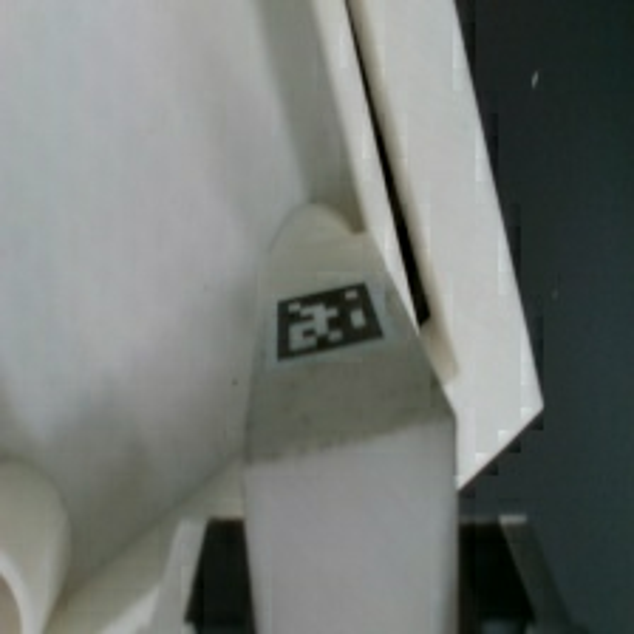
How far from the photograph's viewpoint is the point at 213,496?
0.505 ft

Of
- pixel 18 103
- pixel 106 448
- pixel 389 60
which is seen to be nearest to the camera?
pixel 389 60

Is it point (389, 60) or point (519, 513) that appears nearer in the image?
point (389, 60)

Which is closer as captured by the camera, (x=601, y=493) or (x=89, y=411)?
(x=89, y=411)

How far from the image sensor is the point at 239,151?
0.139 m

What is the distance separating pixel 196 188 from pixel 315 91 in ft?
0.134

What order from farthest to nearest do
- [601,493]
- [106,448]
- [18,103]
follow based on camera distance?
1. [601,493]
2. [106,448]
3. [18,103]

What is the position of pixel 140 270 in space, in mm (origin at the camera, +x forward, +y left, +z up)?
(144, 58, 8)

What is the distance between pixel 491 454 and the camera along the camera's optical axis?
0.443 ft

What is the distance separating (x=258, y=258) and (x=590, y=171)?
113 mm

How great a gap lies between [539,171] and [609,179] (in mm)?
26

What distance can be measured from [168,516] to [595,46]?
0.169 m

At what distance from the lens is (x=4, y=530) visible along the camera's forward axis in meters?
0.134

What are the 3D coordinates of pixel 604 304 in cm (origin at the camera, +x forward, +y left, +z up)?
(16.1, -10.1, 0.2)

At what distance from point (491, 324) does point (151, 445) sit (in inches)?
4.43

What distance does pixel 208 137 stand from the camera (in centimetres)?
13.8

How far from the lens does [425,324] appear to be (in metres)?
0.131

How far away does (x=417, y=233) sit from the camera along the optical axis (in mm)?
122

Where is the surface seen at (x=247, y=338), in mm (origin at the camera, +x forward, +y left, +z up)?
(150, 25, -5)

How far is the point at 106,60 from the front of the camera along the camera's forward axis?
133 millimetres

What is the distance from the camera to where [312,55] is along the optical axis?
136 millimetres

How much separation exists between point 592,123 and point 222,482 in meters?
0.143

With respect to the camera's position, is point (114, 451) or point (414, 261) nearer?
point (414, 261)
